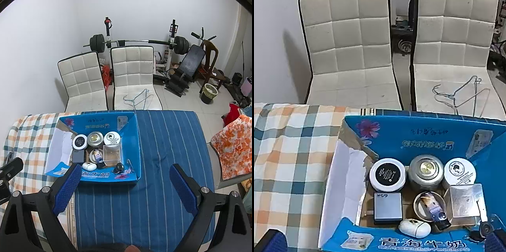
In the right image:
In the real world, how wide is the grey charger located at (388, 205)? 2.1 in
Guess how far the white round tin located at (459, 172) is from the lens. 18.7 in
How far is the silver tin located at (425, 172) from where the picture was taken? 18.3 in
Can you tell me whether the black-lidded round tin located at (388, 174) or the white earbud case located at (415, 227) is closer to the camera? the white earbud case
